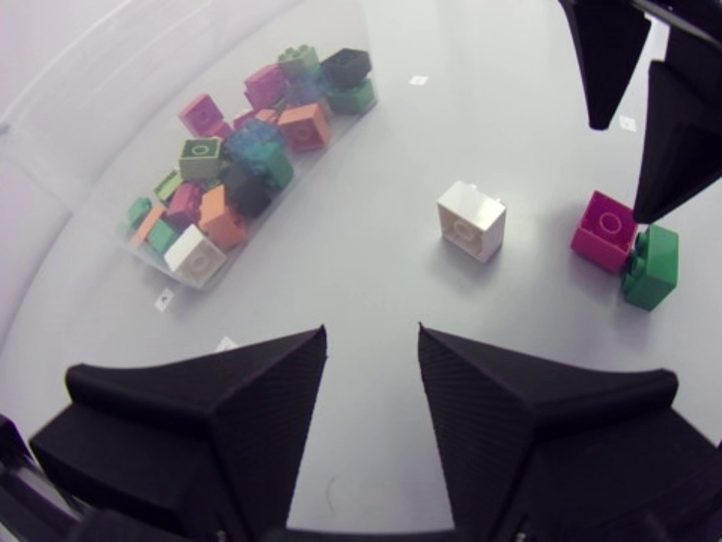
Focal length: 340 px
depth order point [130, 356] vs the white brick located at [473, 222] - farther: point [130, 356]
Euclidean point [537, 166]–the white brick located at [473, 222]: 0.09 m
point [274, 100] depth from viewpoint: 0.20 m
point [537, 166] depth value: 0.20 m
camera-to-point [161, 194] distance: 0.16 m
